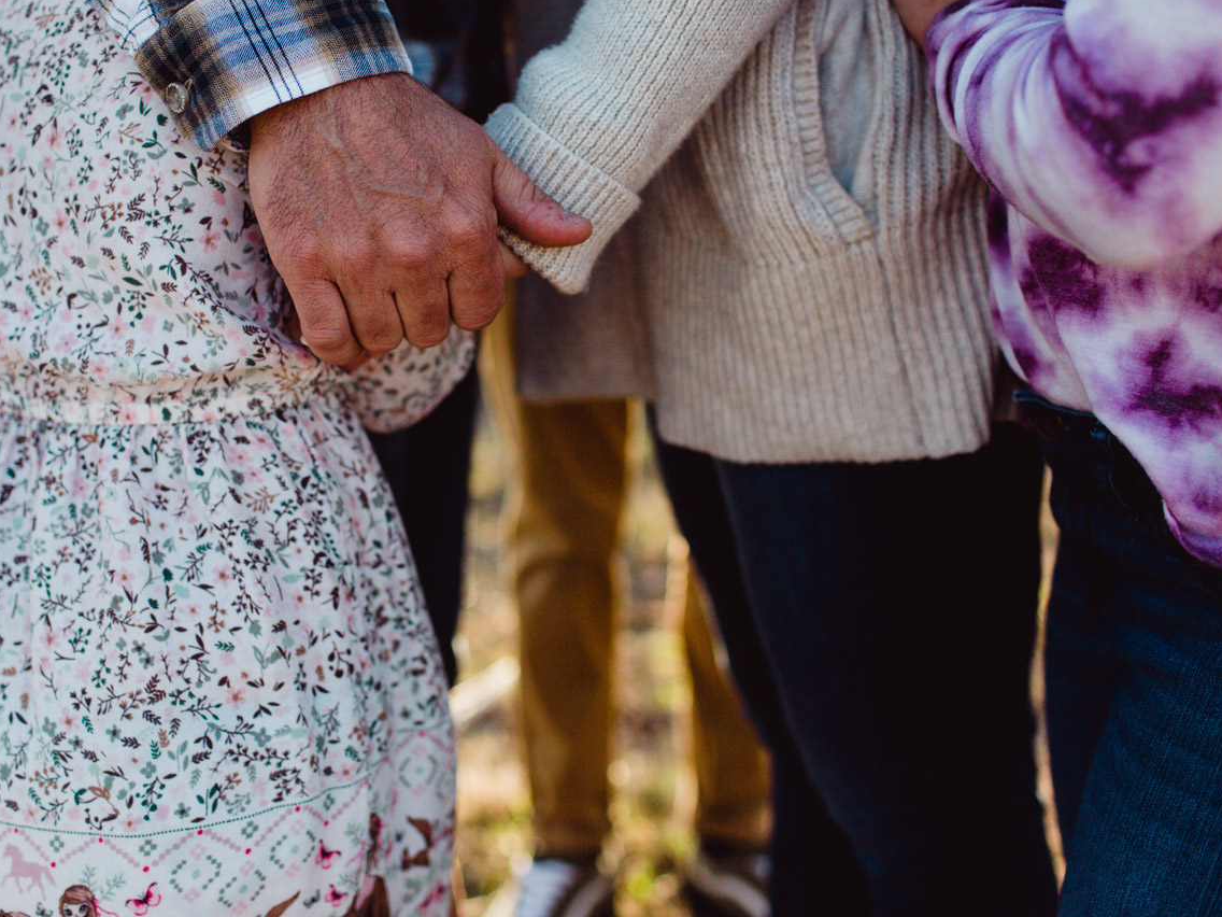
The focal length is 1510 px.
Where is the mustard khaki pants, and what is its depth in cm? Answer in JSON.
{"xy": [586, 629], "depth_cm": 129.9}
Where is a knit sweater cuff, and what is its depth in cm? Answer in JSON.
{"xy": [567, 192], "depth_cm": 72.5}
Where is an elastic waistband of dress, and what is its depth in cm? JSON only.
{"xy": [142, 403], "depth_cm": 69.4}
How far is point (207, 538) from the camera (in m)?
0.682
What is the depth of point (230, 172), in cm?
68.3
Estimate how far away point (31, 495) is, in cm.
70.4
